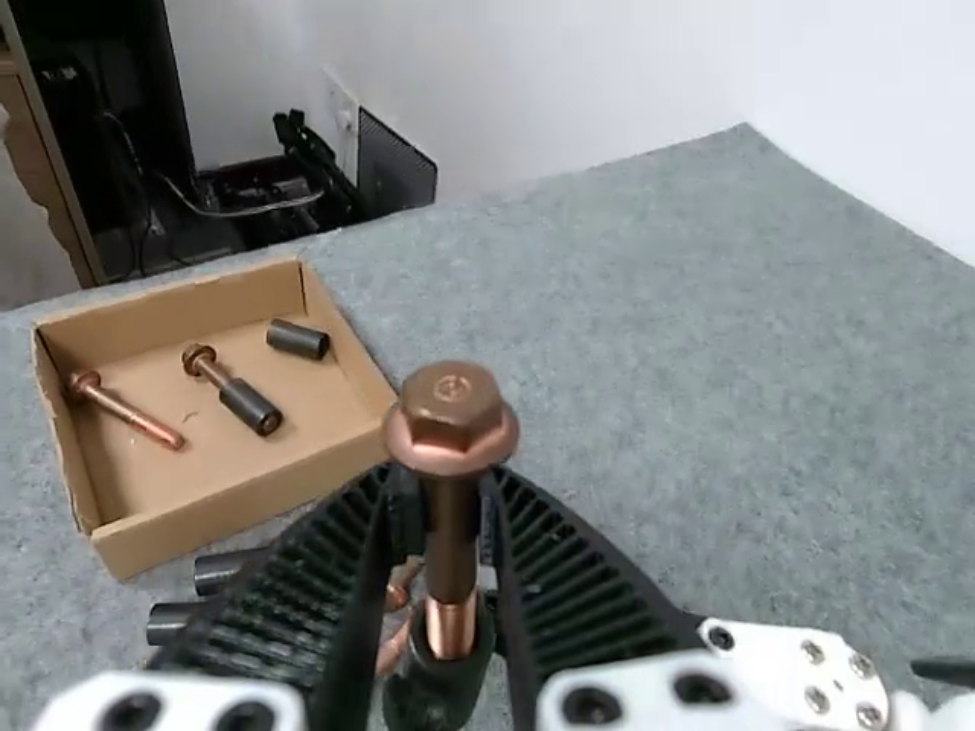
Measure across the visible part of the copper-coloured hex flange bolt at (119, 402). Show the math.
Physical size ≈ 7.8 cm
Edges: (71, 376), (185, 438)
Size in pixels = √((185 − 71)² + (438 − 376)²) = 130 px
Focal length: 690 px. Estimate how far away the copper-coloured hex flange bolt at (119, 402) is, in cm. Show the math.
Distance from the camera = focal length × physical size ÷ size in pixels = 690 × 7.8 ÷ 130 = 41.4 cm
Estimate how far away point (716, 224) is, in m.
0.584
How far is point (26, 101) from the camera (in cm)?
106.4
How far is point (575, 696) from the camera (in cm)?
7.0
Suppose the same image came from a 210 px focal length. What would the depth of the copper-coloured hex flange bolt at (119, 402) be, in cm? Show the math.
Distance from the camera = focal length × physical size ÷ size in pixels = 210 × 7.8 ÷ 130 = 12.6 cm
